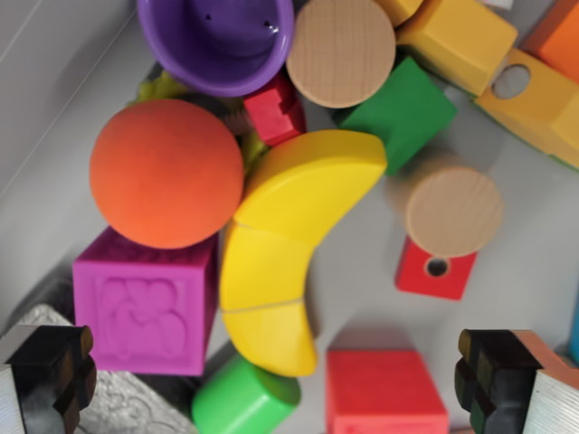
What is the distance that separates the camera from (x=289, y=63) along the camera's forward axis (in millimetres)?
176

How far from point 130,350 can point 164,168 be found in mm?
86

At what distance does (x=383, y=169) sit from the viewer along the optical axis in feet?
0.60

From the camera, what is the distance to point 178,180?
169mm

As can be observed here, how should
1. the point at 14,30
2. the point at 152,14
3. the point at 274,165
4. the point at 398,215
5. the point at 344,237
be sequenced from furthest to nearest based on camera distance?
the point at 344,237
the point at 398,215
the point at 274,165
the point at 152,14
the point at 14,30

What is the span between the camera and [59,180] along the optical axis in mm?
230

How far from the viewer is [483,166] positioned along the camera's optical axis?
0.783ft

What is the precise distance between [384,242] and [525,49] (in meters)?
0.11

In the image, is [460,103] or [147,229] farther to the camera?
[460,103]

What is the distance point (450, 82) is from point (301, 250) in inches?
3.87

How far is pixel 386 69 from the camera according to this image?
179 millimetres

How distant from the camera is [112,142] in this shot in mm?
169

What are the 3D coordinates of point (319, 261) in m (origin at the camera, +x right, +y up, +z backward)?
(0.011, -0.017, -0.252)

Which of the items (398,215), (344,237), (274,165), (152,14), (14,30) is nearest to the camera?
(14,30)

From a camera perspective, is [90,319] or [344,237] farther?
[344,237]

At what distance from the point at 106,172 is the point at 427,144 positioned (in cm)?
14.4

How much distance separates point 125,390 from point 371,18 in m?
0.20

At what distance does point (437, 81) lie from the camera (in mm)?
222

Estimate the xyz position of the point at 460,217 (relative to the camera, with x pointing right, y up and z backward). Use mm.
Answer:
(67, 5, -203)

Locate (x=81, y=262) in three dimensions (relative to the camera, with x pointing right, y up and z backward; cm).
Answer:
(-8.6, -1.3, -19.6)

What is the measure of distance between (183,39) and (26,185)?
10.5cm

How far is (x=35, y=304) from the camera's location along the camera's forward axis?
9.14 inches
